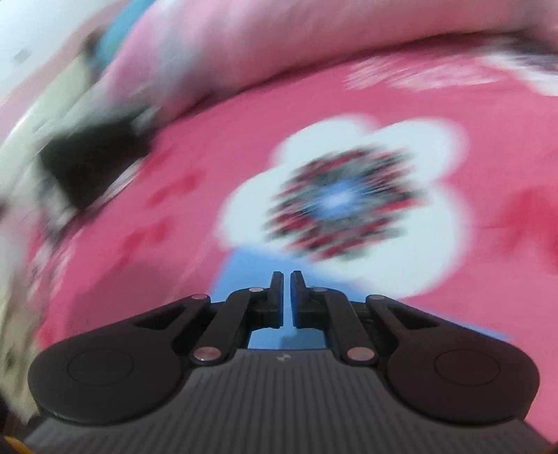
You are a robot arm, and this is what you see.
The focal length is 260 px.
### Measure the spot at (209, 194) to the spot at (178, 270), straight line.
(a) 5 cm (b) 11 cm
b

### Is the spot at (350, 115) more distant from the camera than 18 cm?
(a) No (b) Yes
b

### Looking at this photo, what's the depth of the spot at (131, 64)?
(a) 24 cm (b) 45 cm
b

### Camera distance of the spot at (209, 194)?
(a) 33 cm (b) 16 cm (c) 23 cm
a

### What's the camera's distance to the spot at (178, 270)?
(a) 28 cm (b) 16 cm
a

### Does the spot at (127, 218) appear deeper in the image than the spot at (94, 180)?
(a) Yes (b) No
b

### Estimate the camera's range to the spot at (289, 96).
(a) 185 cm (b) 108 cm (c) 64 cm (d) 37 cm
d

